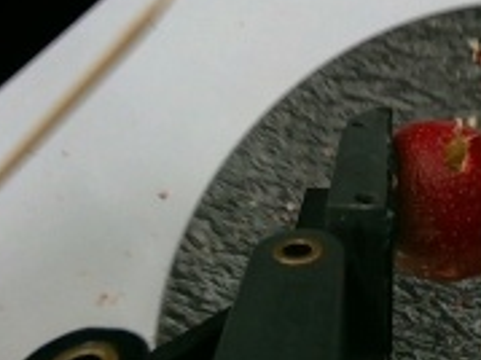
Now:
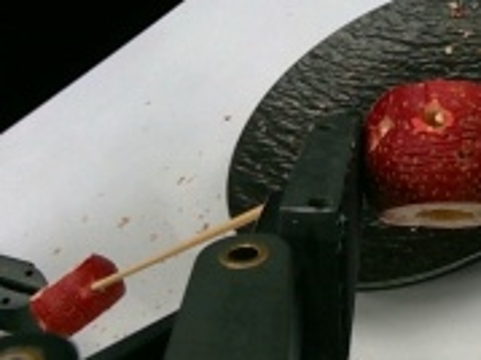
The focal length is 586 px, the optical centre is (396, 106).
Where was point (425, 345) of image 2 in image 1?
out of view
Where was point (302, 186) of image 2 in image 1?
on the gripper
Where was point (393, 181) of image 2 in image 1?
on the gripper
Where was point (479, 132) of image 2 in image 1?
moved
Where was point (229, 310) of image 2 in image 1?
on the gripper
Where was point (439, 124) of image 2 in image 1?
moved
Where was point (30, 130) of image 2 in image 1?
out of view
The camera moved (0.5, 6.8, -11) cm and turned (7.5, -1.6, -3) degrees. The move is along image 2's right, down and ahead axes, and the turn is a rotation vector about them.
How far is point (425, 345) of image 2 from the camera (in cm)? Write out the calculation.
In image 1: out of view, so can't triangulate
Depth by eye ≈ 21.7 cm
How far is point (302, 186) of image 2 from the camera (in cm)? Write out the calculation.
In image 1: it moves with the camera, so can't triangulate
Depth by eye ≈ 7.4 cm
